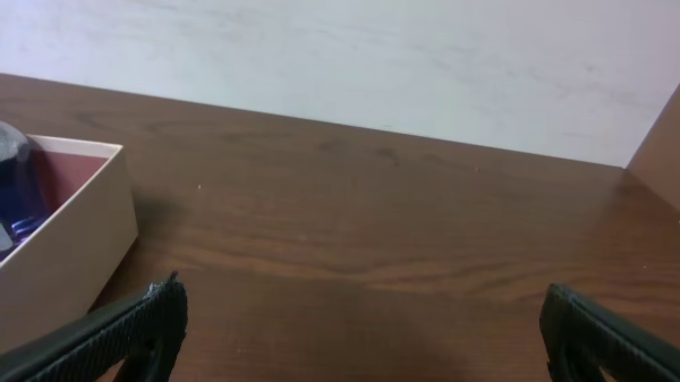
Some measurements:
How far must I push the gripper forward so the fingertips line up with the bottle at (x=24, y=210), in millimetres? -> 162 mm
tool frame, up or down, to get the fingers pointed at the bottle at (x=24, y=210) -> down
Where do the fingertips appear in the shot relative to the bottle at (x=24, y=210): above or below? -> below
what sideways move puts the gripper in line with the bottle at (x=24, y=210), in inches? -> 9.8 in left
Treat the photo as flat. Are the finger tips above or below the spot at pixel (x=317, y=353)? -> above
